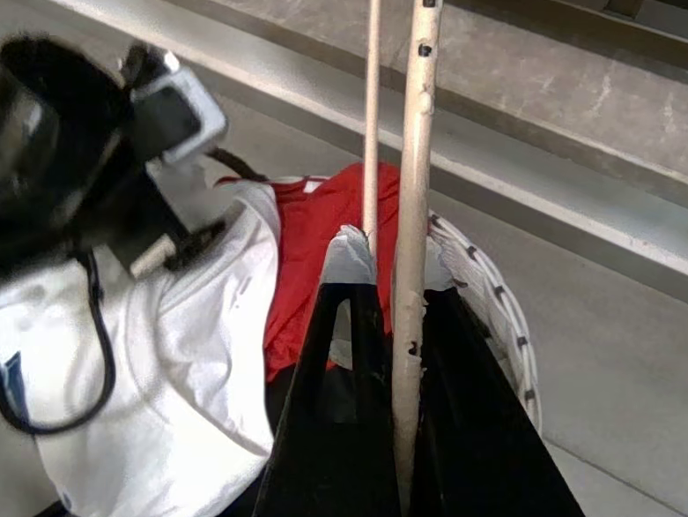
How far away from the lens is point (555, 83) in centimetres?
54.6

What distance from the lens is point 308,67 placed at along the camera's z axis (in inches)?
28.54

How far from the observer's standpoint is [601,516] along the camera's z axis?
669 mm

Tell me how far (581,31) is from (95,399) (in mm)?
509

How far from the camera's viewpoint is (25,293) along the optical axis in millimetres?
387

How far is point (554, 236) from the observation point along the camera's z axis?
75.1 cm

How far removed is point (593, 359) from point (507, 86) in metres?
0.37

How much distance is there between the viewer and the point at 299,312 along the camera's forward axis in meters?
0.41

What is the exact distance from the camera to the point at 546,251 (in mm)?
771

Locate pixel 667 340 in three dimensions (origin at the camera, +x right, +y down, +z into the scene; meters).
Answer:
(0.398, 0.101, 0.711)

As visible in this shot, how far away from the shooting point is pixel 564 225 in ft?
2.34

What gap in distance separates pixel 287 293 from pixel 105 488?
0.18m

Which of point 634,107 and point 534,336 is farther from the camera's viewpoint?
point 534,336

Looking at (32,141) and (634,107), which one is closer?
(32,141)

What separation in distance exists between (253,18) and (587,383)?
0.59 m

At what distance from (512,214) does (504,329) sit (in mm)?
375

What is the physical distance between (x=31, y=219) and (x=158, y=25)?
0.71m

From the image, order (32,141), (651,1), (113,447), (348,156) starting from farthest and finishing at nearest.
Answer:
(348,156) > (651,1) > (113,447) > (32,141)

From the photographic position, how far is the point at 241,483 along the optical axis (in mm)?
395

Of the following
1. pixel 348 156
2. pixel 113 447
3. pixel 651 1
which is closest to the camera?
pixel 113 447

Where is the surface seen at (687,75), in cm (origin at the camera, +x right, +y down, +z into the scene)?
(30.0, -16.0, 50.7)

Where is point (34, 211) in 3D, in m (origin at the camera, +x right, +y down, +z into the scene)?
(-0.142, -0.022, 0.260)

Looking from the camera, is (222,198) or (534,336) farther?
(534,336)
